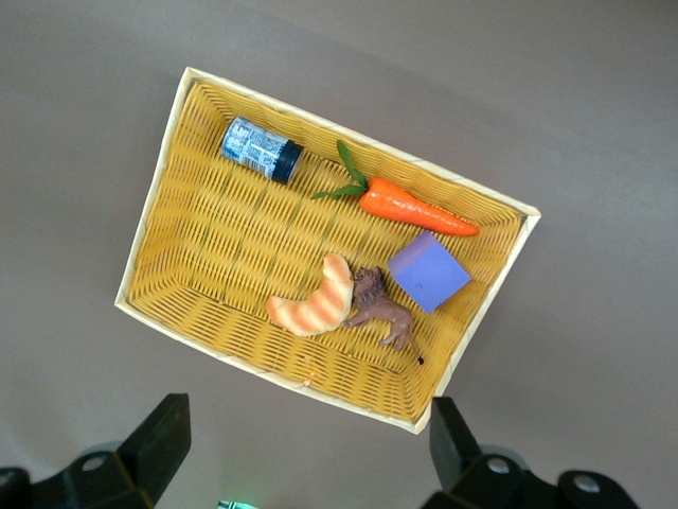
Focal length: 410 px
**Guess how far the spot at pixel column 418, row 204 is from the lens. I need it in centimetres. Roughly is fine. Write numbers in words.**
forty-six centimetres

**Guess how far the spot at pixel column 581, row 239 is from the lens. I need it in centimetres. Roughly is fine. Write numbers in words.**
forty-nine centimetres

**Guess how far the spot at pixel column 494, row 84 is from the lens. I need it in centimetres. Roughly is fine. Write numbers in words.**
forty-five centimetres

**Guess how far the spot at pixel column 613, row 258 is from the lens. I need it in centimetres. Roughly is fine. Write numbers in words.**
forty-nine centimetres

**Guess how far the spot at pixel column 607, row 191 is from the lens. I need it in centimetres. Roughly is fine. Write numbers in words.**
forty-seven centimetres

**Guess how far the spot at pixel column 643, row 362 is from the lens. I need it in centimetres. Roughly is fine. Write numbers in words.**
fifty-two centimetres

